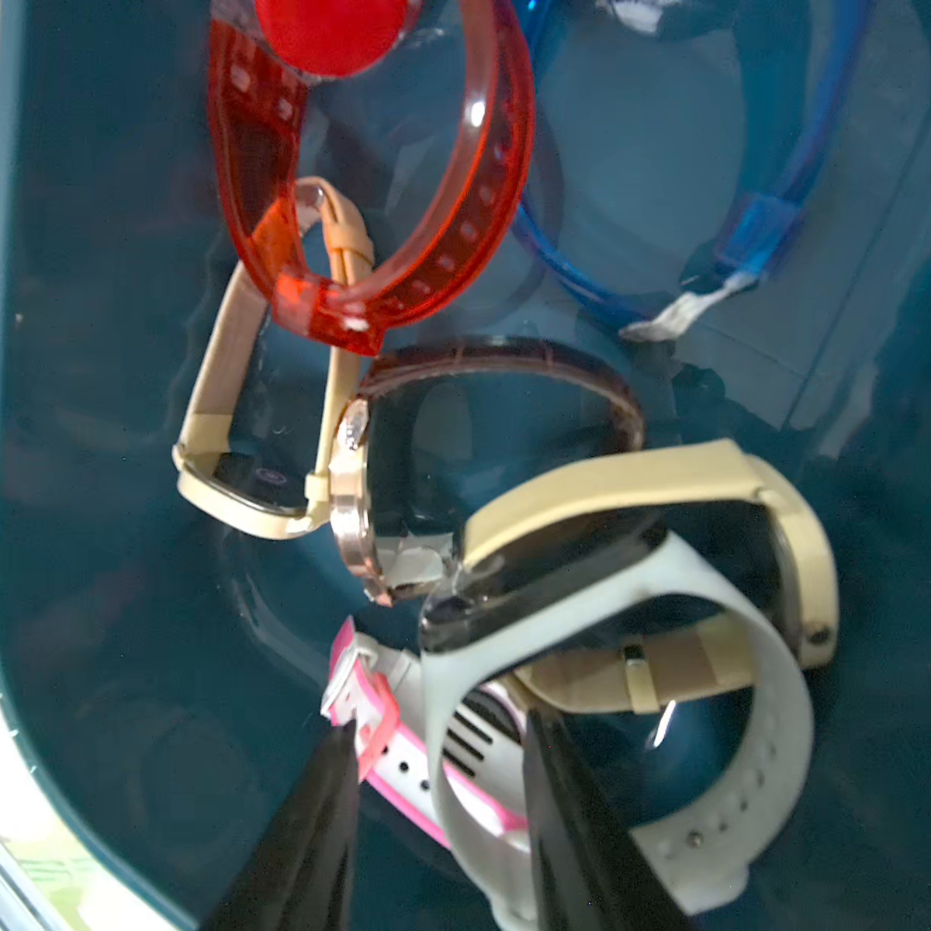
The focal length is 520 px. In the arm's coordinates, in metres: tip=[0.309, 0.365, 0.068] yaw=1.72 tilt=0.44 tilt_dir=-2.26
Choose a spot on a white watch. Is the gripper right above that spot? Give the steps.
White watch: at (698, 847)
Spot straight below the gripper: (438, 754)
Error right in the picture ≈ 0.046 m
Error up in the picture ≈ -0.017 m
Picture right, in the arm's axes = (cos(yaw), sin(yaw)) = (cos(1.72), sin(1.72)) = (-0.149, 0.989)
Picture up, in the arm's axes = (-sin(yaw), cos(yaw)) = (-0.989, -0.149)
Move = error right × picture right + error up × picture up = 0.046 × (-0.149, 0.989) + (-0.017) × (-0.989, -0.149) = (0.010, 0.048) m
Target = tip + move = (0.309, 0.365) + (0.010, 0.048) = (0.319, 0.413) m
Distance to move = √(0.010² + 0.048²) = 0.049 m
Lined up (within 0.02 m)? 0.049 ≥ 0.02, so no
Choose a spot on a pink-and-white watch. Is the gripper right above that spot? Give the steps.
Pink-and-white watch: at (399, 758)
Spot straight below the gripper: (438, 754)
Error right in the picture ≈ -0.012 m
Error up in the picture ≈ -0.010 m
Picture right, in the arm's axes = (cos(yaw), sin(yaw)) = (cos(1.72), sin(1.72)) = (-0.149, 0.989)
Picture up, in the arm's axes = (-sin(yaw), cos(yaw)) = (-0.989, -0.149)
Move = error right × picture right + error up × picture up = -0.012 × (-0.149, 0.989) + (-0.010) × (-0.989, -0.149) = (0.012, -0.010) m
Target = tip + move = (0.309, 0.365) + (0.012, -0.010) = (0.321, 0.355) m
Distance to move = √(0.012² + (-0.010)²) = 0.016 m
Lined up (within 0.02 m)? 0.016 < 0.02, so yes
